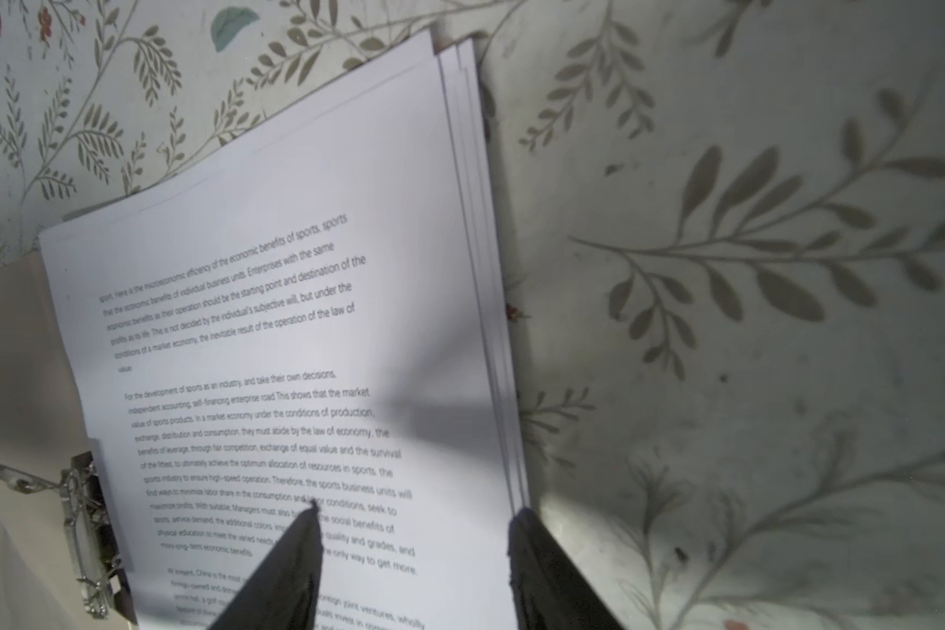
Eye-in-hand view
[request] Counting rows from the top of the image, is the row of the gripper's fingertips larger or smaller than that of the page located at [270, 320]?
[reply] larger
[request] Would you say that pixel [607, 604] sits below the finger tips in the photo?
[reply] yes
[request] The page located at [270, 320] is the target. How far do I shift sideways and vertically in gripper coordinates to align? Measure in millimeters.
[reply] left: 53 mm and up: 26 mm
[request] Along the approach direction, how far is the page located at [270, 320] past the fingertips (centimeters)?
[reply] 6.1 cm
